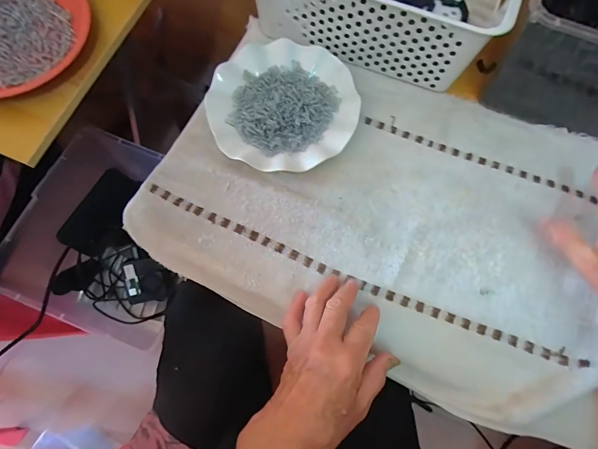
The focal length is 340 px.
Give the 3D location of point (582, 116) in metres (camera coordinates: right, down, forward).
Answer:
(0.342, -0.130, 0.407)

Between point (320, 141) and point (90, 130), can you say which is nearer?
point (320, 141)

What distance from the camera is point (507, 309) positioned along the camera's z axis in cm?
36.9

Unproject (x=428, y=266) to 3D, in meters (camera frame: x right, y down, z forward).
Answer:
(0.147, 0.047, 0.382)

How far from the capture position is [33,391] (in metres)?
0.814

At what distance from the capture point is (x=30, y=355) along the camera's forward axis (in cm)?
81.4

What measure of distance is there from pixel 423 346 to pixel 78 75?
50.8cm

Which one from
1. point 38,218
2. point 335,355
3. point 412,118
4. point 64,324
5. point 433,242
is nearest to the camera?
point 335,355

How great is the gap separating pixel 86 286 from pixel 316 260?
1.635ft

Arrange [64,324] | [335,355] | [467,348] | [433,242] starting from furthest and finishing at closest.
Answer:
1. [64,324]
2. [433,242]
3. [467,348]
4. [335,355]

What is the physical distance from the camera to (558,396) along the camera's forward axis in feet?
1.084

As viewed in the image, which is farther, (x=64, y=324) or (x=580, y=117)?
(x=64, y=324)

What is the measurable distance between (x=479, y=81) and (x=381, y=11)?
0.188m

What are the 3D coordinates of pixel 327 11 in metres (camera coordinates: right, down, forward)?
(0.033, -0.250, 0.396)

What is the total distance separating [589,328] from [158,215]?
0.492m

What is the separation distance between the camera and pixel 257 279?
373 millimetres

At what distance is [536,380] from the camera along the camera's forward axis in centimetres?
34.0

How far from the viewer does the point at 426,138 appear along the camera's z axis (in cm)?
43.1

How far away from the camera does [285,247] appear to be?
385mm

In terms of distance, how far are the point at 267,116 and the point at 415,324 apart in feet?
0.959

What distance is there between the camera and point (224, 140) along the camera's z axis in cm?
39.9

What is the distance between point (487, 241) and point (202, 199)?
0.339 metres
